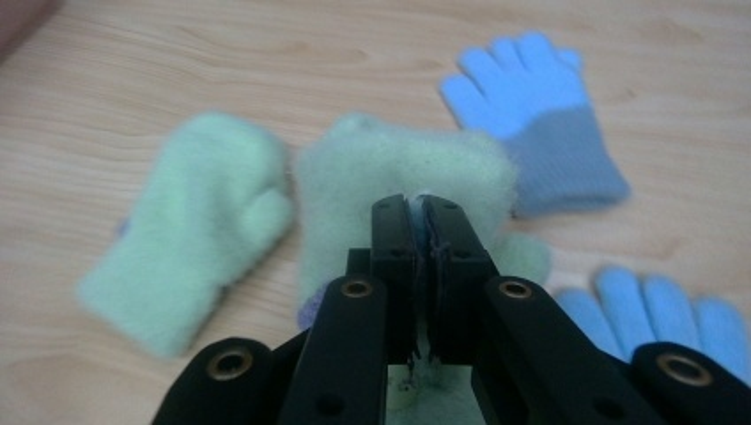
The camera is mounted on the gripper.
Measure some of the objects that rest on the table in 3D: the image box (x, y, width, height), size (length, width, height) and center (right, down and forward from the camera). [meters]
- blue glove: [439, 32, 192, 186], [0.126, 0.081, 0.019], [0.081, -0.054, 0.212] m

